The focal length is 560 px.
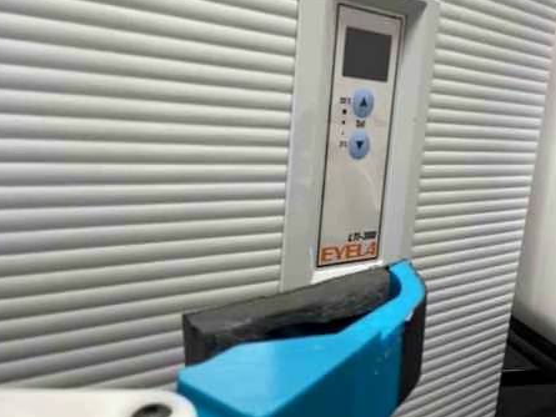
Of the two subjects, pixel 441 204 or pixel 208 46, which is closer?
pixel 208 46

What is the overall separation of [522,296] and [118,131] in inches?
11.25

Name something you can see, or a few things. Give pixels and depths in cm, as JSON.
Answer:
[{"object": "control panel", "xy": [362, 140], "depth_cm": 23.9}]

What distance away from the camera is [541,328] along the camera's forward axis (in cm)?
34.7

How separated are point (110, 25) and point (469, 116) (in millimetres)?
171

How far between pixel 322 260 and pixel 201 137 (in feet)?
0.256

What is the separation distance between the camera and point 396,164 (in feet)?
0.822

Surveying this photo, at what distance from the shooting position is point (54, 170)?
178 mm

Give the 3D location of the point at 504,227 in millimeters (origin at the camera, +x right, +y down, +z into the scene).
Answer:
(125, 11, 304)

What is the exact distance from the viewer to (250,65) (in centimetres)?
20.3

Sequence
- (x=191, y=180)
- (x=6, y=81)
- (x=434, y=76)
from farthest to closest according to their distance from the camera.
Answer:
(x=434, y=76), (x=191, y=180), (x=6, y=81)

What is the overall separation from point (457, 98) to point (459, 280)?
9.5 cm

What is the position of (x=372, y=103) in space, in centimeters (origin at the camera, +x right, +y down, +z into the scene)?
(4.1, -4.5, 23.8)

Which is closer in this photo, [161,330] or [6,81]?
[6,81]

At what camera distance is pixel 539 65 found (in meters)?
0.290

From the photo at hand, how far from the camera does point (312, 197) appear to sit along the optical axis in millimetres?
231

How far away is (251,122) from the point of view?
20.8 cm

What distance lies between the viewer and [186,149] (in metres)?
0.198
